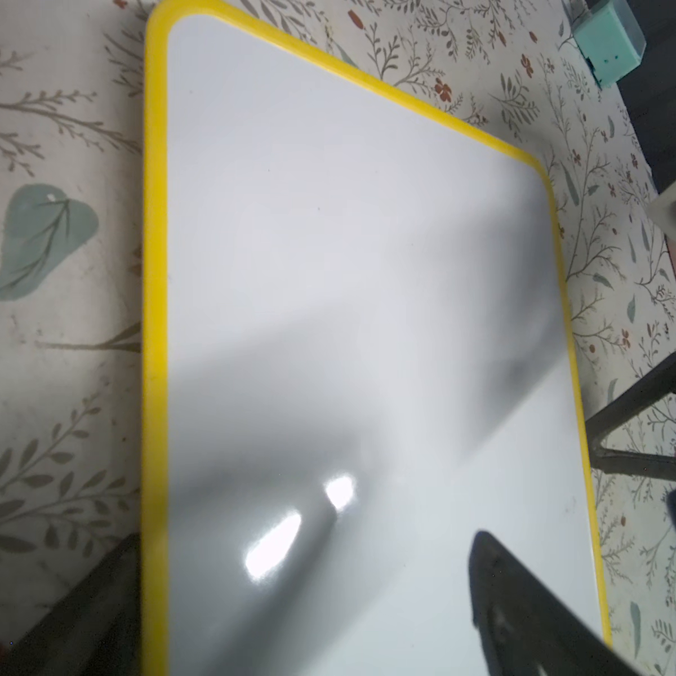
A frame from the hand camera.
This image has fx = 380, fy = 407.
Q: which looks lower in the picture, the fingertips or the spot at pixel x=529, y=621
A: the spot at pixel x=529, y=621
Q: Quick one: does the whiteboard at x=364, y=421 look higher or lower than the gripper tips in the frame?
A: higher
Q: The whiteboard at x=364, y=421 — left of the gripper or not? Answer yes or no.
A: no
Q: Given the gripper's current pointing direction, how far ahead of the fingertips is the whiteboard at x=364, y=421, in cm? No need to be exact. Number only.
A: 4
